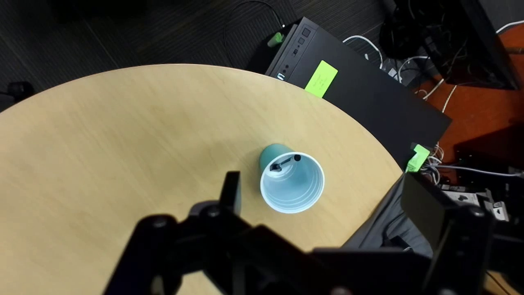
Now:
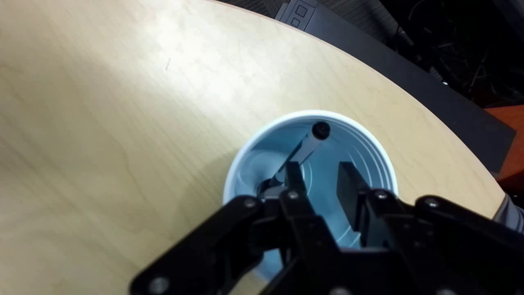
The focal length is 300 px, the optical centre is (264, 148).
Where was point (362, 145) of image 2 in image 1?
[310, 161]
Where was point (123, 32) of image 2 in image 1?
[206, 90]
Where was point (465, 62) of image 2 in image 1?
[449, 43]
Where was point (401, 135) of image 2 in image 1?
[346, 139]
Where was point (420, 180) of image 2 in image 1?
[353, 163]
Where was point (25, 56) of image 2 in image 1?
[163, 103]
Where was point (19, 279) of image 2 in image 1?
[160, 199]
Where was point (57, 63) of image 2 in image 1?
[177, 106]
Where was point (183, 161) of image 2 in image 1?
[232, 151]
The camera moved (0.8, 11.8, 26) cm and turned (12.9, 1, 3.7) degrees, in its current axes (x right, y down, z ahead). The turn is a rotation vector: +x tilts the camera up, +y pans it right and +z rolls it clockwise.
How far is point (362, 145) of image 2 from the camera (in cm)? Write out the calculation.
Match in image 1: (310, 161)
Lens distortion: small
With the camera's turn undone = (310, 161) rotated by (-12.9, -1, -3.7) degrees = (309, 227)
Shift in y = 227 - 145 = 82 px
Pixels from centre = 227 - 148 = 79 px
Depth = (focal length * move down - pixels from centre * move ahead) / shift = (300 * 11.8 - 79 * 26) / 82 = (3540 - 2054) / 82 = 1486 / 82 = 18.1 cm
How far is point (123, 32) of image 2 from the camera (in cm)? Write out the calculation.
Match in image 1: (206, 90)
Lens distortion: small
With the camera's turn undone = (206, 90) rotated by (-12.9, -1, -3.7) degrees = (200, 162)
Shift in y = 162 - 32 = 130 px
Pixels from centre = 162 - 148 = 14 px
Depth = (focal length * move down - pixels from centre * move ahead) / shift = (300 * 11.8 - 14 * 26) / 130 = (3540 - 364) / 130 = 3176 / 130 = 24.4 cm
